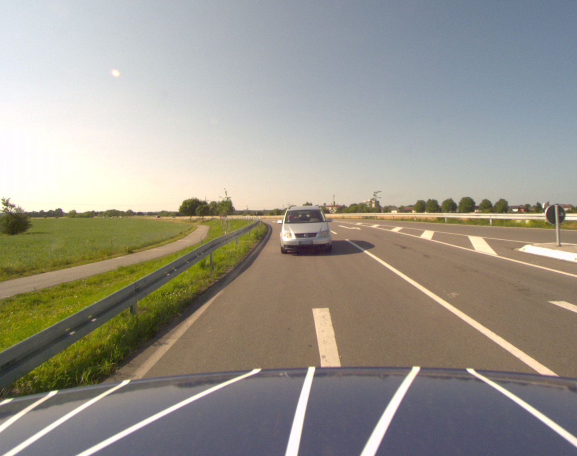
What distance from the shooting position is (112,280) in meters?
13.0

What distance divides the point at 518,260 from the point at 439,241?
4.63 metres

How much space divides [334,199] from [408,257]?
51.2 meters

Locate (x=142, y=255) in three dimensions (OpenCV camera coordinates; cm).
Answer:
(-1019, 190, 2294)

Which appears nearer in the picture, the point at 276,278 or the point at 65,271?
the point at 276,278

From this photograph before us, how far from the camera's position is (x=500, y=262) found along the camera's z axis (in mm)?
8069

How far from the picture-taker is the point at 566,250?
8487mm

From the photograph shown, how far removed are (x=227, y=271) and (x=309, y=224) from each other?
4267mm

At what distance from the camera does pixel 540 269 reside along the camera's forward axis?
23.1 feet

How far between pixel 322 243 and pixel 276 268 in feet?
7.39

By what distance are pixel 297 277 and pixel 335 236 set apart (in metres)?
9.62

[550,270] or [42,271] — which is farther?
[42,271]

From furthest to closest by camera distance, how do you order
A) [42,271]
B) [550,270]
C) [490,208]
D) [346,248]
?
[490,208], [42,271], [346,248], [550,270]

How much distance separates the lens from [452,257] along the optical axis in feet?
30.4

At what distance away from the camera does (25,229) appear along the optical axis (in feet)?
194

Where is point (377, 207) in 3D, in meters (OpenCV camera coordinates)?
(13.62, -3.05, 45.57)

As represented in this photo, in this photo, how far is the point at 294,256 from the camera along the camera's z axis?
35.5ft

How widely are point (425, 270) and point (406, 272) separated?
1.84 feet

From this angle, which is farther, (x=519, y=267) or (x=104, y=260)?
(x=104, y=260)

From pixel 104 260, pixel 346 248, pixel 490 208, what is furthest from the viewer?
pixel 490 208

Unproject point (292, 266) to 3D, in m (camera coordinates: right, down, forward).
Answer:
(0.18, 1.10, 9.13)

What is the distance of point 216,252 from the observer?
29.8 feet

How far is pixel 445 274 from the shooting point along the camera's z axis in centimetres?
707
